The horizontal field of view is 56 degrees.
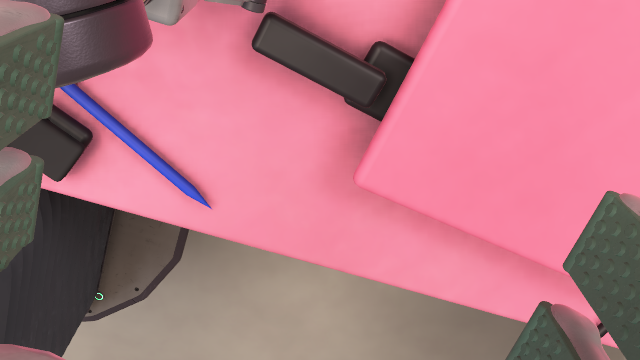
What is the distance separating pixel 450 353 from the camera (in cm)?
154.7

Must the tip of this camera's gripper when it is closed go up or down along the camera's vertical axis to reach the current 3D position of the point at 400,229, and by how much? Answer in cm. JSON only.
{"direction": "down", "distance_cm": 3.6}

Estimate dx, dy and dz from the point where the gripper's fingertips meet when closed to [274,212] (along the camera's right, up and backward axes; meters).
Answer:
(-0.038, -0.021, -0.386)

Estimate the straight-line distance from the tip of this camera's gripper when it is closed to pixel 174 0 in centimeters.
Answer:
20.5

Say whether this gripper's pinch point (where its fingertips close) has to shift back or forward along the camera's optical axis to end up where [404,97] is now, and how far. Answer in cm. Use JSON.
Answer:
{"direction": "forward", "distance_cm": 29.8}

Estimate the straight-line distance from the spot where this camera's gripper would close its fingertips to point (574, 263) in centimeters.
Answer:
5.7

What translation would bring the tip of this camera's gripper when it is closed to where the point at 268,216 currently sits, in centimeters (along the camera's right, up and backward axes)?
(-4.3, -2.4, -38.8)

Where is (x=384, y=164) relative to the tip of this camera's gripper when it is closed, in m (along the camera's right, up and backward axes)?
(0.049, 0.019, -0.318)

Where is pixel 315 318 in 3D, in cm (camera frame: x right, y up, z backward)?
(-1.1, -34.5, -149.9)

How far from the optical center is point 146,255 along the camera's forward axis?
111.4 cm

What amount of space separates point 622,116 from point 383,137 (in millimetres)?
173

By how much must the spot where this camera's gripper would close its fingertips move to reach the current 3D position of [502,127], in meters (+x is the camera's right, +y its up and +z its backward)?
(0.134, 0.045, -0.307)

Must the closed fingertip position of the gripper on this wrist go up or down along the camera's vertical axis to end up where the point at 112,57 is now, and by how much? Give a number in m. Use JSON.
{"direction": "up", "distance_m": 0.048}

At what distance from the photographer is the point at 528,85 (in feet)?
1.390

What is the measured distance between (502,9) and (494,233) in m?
0.172

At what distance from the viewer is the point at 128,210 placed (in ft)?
1.690

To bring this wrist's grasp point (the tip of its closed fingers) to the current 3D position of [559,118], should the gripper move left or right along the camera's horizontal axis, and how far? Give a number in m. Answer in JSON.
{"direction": "right", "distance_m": 0.174}

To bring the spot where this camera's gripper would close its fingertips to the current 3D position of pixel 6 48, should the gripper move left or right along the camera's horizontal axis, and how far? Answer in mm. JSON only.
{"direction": "left", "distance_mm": 47}

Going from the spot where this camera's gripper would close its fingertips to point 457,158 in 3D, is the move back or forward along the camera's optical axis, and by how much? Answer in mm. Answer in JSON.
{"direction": "forward", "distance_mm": 317}
